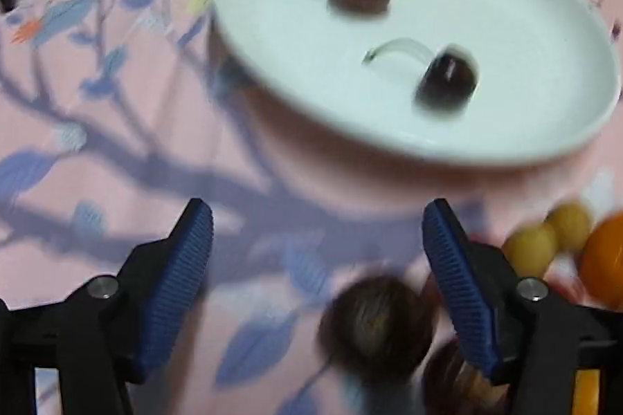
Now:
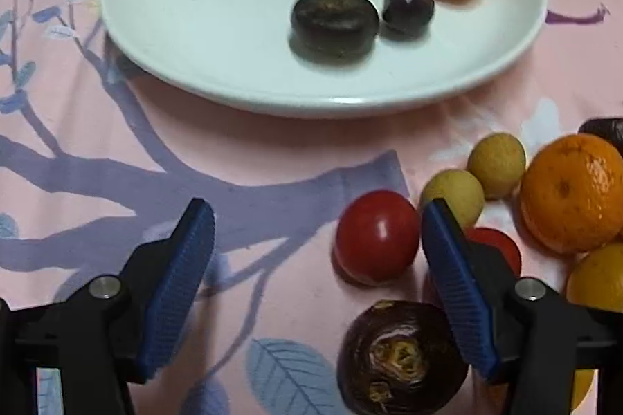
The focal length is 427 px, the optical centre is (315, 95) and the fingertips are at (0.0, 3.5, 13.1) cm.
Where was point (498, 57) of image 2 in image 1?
[577, 130]
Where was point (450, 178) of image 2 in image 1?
[528, 230]
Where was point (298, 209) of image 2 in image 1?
[394, 247]
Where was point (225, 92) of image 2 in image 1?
[335, 121]
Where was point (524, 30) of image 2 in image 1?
[600, 108]
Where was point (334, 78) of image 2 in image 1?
[432, 125]
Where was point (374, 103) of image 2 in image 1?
[468, 155]
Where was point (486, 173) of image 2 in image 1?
[561, 230]
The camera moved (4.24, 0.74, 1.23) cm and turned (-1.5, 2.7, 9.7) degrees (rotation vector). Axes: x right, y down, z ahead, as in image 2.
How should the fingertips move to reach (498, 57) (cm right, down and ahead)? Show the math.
Same point in image 1: (577, 130)
Lens distortion: too large to triangulate
Depth ≈ 16.5 cm
Right of the camera ≈ 7.6 cm
Down from the camera ≈ -1.6 cm
From the fingertips = (right, down, depth) − fingertips = (7.6, -1.6, 16.5) − (0.0, 3.5, 13.1) = (7.6, -5.1, 3.4) cm
If I closed now, would that point be between the fingertips? no
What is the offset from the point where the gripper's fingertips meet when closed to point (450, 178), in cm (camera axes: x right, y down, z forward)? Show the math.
Same point in image 1: (528, 230)
Lens distortion: too large to triangulate
Depth ≈ 14.3 cm
Right of the camera ≈ 4.7 cm
Down from the camera ≈ 2.9 cm
From the fingertips = (right, down, depth) − fingertips = (4.7, 2.9, 14.3) − (0.0, 3.5, 13.1) = (4.7, -0.6, 1.2) cm
If I closed now, would that point be between the fingertips? maybe
